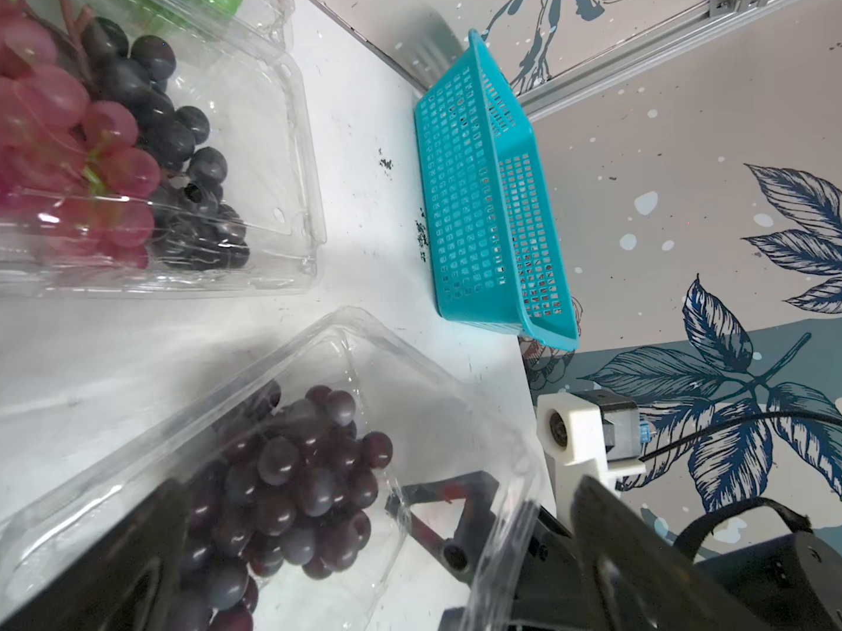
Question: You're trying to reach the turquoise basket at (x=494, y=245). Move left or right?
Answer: right

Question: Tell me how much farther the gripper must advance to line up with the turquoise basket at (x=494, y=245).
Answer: 31.1 centimetres

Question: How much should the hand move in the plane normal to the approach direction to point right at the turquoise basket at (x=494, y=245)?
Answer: right: 12.0 centimetres / down: 7.3 centimetres

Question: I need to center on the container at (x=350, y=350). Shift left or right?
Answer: left

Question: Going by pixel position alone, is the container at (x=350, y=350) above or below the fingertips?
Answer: above

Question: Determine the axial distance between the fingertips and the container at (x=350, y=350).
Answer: 19.5 centimetres

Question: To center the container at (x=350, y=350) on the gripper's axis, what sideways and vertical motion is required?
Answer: left: 2.2 centimetres / down: 10.9 centimetres

